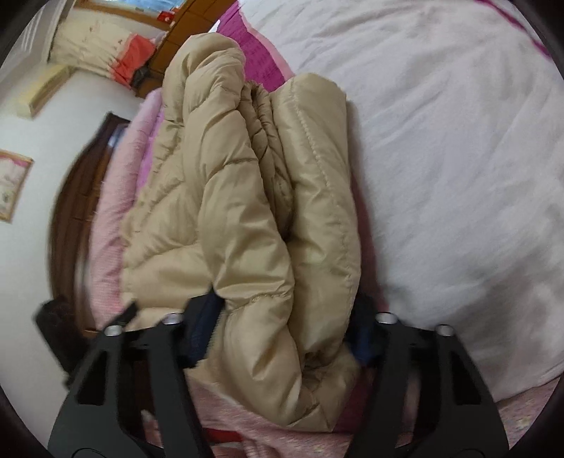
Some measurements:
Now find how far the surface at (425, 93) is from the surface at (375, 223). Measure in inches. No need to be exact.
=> Around 4 in.
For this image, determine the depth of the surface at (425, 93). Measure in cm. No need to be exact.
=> About 9 cm.
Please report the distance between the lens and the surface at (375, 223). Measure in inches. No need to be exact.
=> Approximately 4 in.
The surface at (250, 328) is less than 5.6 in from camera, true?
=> yep
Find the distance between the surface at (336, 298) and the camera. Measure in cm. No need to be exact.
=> 8 cm from the camera.
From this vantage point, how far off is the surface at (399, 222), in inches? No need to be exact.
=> Around 4 in.
